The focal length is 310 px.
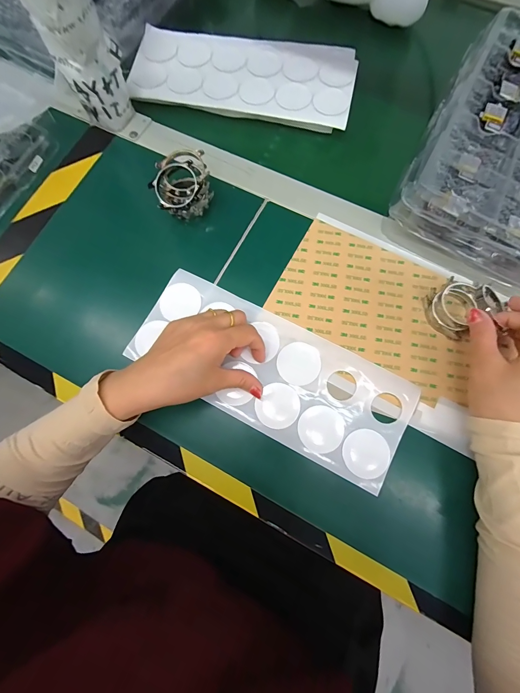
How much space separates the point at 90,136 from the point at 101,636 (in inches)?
20.35

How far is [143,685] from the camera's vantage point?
0.534ft

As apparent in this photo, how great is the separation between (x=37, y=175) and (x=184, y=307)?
0.852ft

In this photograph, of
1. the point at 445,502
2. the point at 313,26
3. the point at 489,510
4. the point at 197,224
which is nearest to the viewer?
the point at 489,510

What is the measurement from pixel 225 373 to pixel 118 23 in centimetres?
48.5

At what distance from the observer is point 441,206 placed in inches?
12.29

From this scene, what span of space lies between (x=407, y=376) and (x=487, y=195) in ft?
0.668

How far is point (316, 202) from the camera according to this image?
1.187 feet

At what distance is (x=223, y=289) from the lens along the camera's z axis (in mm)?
332

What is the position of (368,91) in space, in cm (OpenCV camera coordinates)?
(18.2, -42.8, 52.1)

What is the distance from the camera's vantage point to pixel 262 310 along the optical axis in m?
0.327

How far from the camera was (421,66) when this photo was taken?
0.504 meters

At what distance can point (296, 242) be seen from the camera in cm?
34.9

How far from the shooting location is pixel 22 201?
1.240ft

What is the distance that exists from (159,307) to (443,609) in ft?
1.242

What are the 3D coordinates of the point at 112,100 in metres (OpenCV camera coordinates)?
(-0.174, -0.290, 0.367)

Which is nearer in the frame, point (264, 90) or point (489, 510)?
point (489, 510)

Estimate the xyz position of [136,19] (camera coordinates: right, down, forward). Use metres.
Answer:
(-0.165, -0.436, 0.415)

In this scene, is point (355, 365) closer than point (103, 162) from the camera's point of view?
Yes

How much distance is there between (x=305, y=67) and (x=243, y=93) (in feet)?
0.293

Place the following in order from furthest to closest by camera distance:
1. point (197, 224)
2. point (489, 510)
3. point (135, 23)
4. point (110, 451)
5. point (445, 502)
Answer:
point (110, 451) → point (135, 23) → point (197, 224) → point (445, 502) → point (489, 510)

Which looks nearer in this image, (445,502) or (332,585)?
(445,502)

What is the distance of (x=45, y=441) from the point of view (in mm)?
252
